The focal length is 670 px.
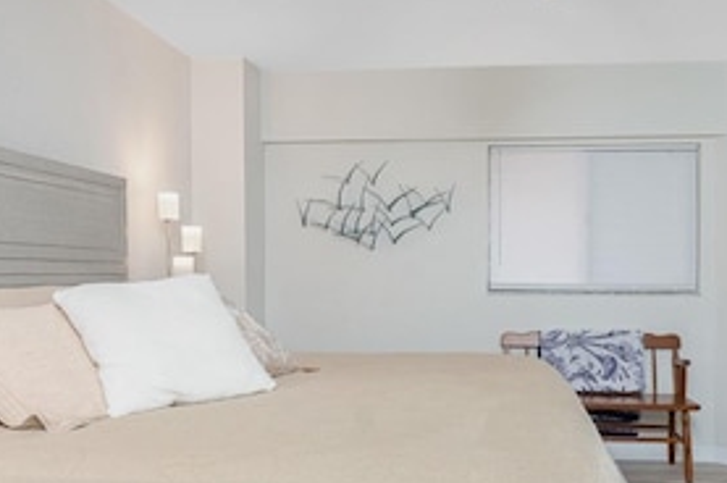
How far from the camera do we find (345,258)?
423 centimetres

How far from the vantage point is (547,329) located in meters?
3.92

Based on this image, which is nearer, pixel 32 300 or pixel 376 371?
pixel 32 300

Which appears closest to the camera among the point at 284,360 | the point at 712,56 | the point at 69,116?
the point at 284,360

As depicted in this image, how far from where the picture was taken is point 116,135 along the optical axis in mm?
3287

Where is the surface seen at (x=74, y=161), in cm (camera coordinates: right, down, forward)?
(-117, -32, 298)

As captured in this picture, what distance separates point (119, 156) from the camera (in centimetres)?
330

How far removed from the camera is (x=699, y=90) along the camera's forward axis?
3706mm

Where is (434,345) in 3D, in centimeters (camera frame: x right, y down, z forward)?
(47, 65, 409)

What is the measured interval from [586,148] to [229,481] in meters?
3.41

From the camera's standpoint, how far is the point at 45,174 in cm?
272

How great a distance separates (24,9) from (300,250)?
2.01 metres

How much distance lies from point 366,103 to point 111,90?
1.48 meters

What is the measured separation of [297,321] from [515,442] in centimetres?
313

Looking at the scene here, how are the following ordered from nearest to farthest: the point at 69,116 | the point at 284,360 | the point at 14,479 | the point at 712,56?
the point at 14,479, the point at 284,360, the point at 69,116, the point at 712,56

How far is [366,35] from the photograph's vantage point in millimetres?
3644

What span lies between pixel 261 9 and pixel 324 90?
95cm

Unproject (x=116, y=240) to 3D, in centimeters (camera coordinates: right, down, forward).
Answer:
(-106, 1, 315)

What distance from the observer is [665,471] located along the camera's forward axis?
3.45 metres

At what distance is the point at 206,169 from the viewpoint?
4053 mm

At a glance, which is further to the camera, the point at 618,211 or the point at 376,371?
the point at 618,211

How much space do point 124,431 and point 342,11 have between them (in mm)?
2469

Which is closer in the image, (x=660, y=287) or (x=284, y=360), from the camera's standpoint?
(x=284, y=360)
